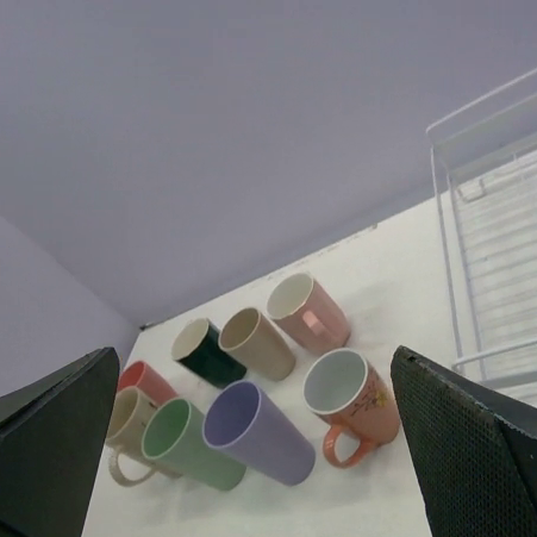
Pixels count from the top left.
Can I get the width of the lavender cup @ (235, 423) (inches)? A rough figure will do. Approximately 3 in
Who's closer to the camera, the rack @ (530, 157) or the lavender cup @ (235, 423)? The lavender cup
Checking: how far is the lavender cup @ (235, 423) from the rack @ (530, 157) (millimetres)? Approximately 563 mm
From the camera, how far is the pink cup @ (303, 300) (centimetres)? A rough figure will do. Approximately 67 cm
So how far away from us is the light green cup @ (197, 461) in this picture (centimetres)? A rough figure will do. Approximately 59 cm
